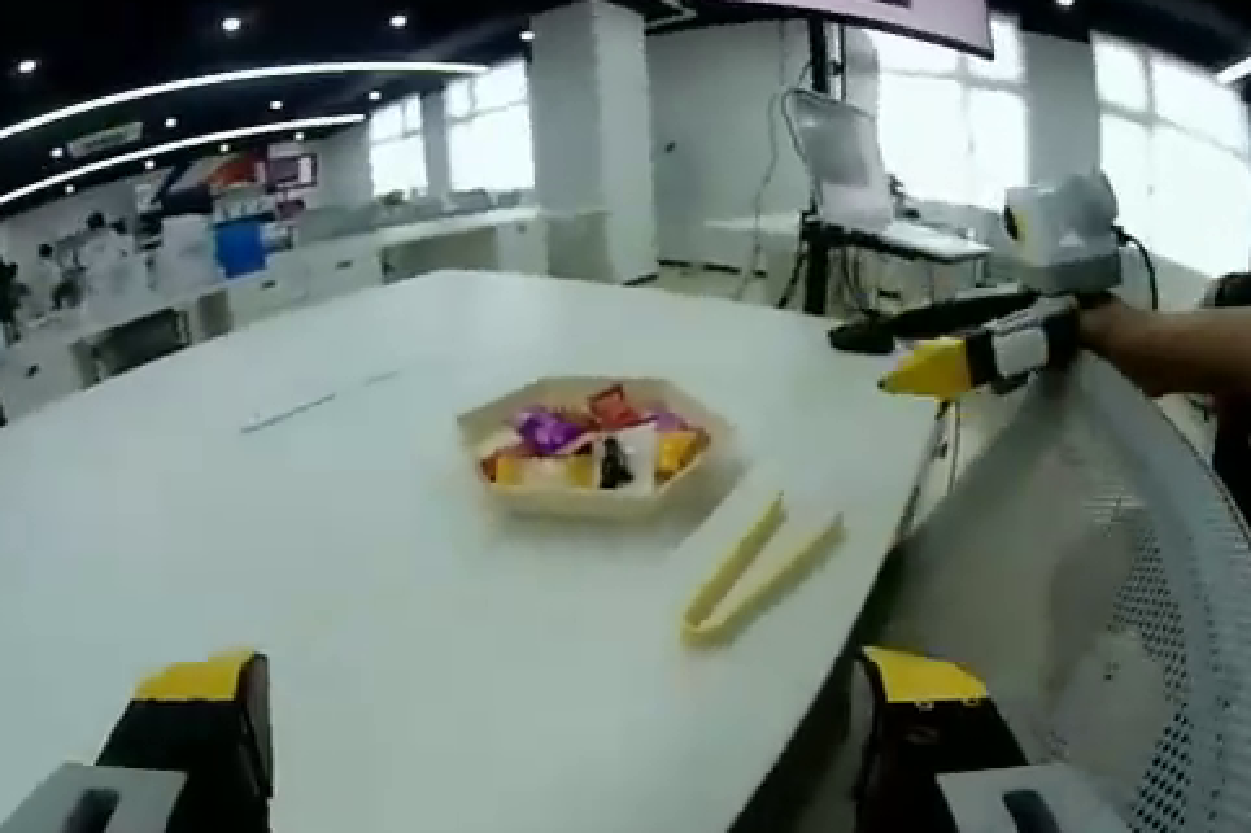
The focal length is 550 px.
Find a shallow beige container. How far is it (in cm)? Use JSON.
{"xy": [595, 504], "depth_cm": 33.8}
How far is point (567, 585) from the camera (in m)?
0.30
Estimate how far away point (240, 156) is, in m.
4.96
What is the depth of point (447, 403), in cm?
55.0
